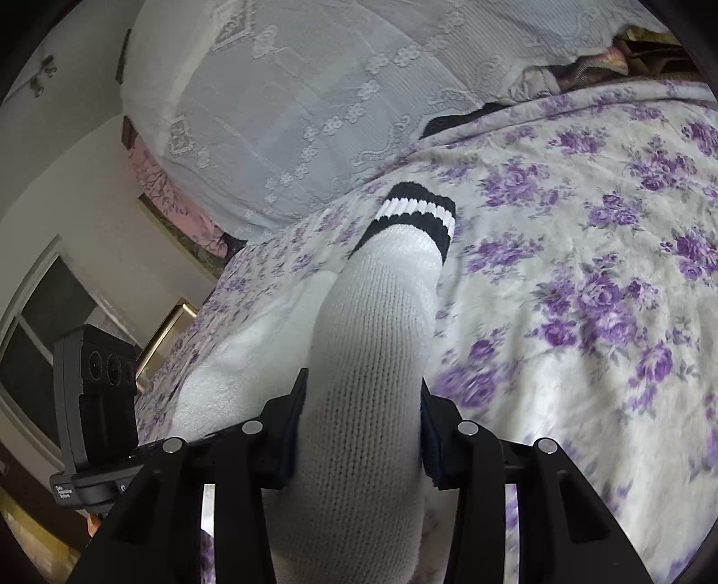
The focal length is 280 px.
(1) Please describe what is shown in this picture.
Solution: A black gripper holds a white knitted sock with a striped cuff above a bed covered in a white sheet with purple flowers, with a large pale embroidered cloth bundle behind it.
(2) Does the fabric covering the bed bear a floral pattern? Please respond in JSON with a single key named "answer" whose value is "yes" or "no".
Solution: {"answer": "yes"}
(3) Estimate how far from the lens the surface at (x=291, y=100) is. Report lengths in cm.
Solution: 47.9 cm
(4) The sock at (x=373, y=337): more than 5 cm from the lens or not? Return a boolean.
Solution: true
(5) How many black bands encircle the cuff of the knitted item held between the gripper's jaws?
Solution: Two black bands
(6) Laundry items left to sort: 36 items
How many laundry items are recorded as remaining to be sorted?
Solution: 36 items
